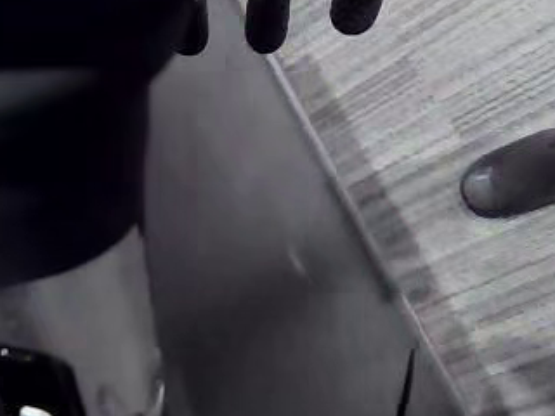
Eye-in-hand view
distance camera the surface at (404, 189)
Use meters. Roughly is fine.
Approximately 0.61 m.

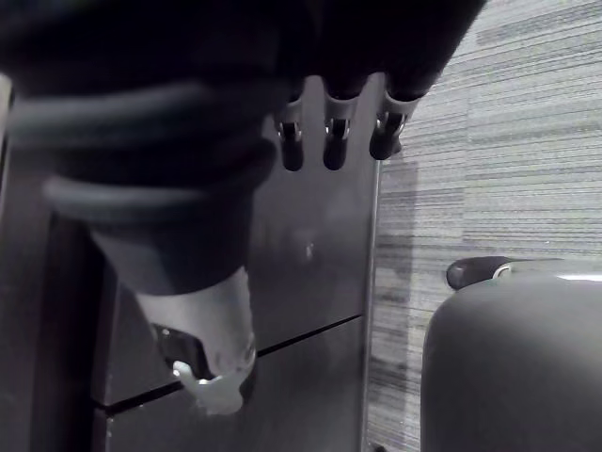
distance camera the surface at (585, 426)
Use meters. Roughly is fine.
Approximately 0.13 m.

